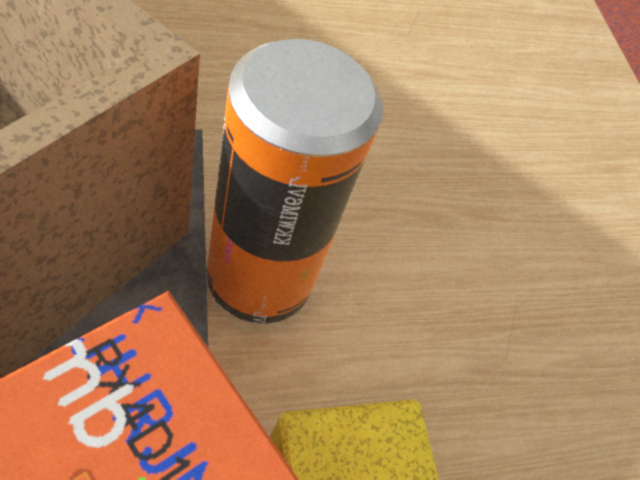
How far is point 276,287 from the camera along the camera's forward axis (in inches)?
10.93

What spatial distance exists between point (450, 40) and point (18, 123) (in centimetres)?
34.0

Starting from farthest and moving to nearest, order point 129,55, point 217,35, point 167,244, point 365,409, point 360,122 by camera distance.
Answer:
point 217,35 → point 167,244 → point 365,409 → point 129,55 → point 360,122

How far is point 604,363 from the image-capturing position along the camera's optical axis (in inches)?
13.45

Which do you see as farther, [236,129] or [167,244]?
[167,244]

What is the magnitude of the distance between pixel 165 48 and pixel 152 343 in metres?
0.149

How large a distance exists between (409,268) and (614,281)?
12.5 centimetres

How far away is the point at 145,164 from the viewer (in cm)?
25.2

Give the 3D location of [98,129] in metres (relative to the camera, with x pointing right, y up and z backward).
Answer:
(-0.073, 0.037, -0.213)

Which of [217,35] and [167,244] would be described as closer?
[167,244]

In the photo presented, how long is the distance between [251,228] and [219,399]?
0.458 feet

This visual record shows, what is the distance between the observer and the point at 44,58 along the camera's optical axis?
28.3 centimetres

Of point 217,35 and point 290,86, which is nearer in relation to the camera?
point 290,86

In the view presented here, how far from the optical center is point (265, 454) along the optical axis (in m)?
0.105

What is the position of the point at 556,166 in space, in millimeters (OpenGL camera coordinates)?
(152, 47, -415)

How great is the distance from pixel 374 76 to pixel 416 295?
16.2cm

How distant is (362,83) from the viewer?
0.221 meters

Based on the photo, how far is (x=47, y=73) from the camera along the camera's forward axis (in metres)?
0.291

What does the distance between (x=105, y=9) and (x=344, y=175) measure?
107mm

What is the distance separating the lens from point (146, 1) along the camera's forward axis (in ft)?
1.378

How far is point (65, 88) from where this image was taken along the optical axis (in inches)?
11.34

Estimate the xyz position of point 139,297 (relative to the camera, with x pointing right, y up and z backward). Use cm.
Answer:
(-8.6, -2.7, -30.7)

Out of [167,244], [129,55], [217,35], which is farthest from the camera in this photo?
[217,35]
